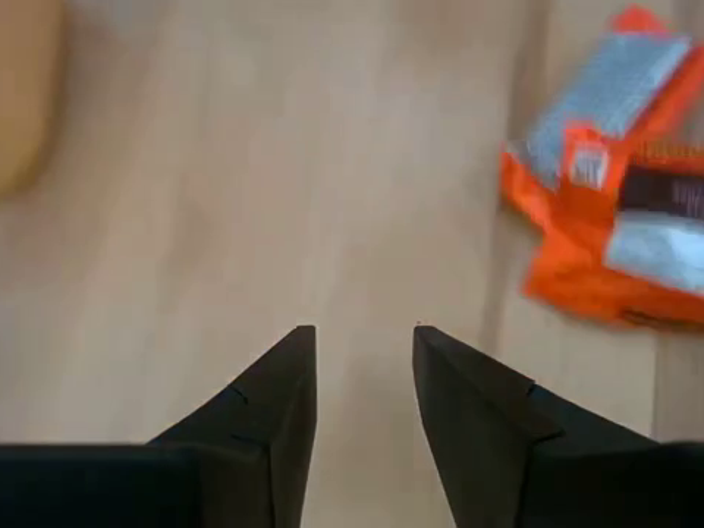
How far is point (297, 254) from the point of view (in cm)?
16.6

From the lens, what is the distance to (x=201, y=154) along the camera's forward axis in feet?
0.600

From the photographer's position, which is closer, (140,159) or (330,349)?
(330,349)

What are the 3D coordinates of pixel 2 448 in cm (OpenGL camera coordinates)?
(-2.6, -1.4, -3.3)

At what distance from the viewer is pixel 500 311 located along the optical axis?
0.150 meters

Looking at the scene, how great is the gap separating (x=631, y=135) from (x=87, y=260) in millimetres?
190

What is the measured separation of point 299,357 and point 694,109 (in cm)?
15.1

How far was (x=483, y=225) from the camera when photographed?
0.158 m

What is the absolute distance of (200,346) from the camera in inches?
6.42

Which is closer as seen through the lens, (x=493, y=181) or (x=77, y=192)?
(x=493, y=181)

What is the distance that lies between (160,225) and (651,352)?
0.169 metres

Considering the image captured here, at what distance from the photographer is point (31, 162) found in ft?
0.594

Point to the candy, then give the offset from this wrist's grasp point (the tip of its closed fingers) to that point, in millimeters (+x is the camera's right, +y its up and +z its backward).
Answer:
(650, 220), offset (72, 31, -15)

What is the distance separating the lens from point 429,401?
0.095 metres

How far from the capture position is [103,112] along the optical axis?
0.197 metres

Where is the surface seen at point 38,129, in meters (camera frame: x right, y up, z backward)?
(-0.121, 0.052, -0.176)

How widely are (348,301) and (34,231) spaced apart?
136mm

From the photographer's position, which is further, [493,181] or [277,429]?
[493,181]
